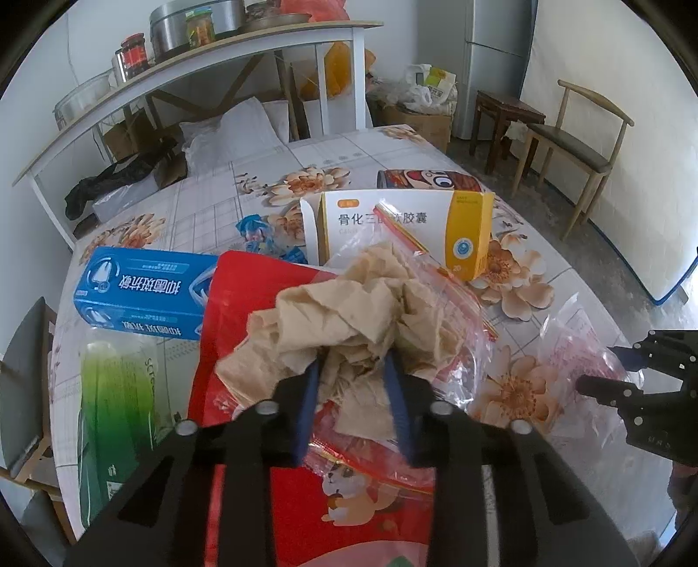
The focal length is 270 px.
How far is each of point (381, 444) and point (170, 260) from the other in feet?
0.51

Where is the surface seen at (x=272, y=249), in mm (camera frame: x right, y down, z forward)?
(-61, -36, 206)

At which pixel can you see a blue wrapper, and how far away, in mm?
(257, 231), 218 mm

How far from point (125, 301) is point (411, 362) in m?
0.15

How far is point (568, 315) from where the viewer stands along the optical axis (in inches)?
7.23

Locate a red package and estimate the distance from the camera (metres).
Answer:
(257, 297), 0.125 metres

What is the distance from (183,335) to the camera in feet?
0.45

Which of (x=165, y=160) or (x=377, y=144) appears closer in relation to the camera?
(x=377, y=144)

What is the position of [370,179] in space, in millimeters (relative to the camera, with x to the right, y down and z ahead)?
(26, -144, 316)

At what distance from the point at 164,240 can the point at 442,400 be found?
1.142ft

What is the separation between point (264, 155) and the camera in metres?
0.39

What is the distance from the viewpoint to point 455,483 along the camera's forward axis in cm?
4.7

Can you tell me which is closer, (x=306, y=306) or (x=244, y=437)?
(x=244, y=437)

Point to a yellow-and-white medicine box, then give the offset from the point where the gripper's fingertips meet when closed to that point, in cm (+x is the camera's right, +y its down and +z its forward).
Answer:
(437, 211), offset (5.9, -9.1, 3.8)

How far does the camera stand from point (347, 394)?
103mm

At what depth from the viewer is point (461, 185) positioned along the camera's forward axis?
0.646ft

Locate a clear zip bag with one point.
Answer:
[440, 301]

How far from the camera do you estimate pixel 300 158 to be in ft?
1.21

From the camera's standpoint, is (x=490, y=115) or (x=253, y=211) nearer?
(x=253, y=211)

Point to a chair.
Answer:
[571, 148]

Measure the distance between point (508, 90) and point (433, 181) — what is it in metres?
1.82

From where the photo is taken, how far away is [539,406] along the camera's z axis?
14.3 cm

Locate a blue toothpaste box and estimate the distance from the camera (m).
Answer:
(139, 292), 0.118 m
